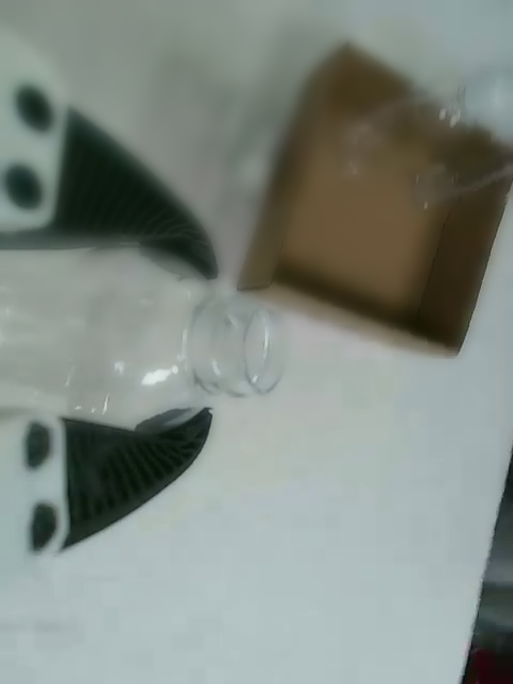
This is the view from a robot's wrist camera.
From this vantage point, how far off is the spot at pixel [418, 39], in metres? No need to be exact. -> Its depth is about 0.41 m.
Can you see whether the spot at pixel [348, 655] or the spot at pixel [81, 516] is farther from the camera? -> The spot at pixel [348, 655] is further.
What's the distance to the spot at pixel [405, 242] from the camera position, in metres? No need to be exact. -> About 0.42 m.
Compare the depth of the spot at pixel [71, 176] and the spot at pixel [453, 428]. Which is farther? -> Probably the spot at pixel [453, 428].
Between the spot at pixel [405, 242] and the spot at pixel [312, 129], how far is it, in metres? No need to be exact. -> approx 0.15 m
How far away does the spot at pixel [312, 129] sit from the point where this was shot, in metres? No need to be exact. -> The spot at pixel [312, 129] sits about 0.32 m away.
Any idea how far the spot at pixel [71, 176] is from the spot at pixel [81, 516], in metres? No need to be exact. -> That's roughly 0.06 m.
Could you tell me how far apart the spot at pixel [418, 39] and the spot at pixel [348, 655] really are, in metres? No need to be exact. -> It comes to 0.53 m.
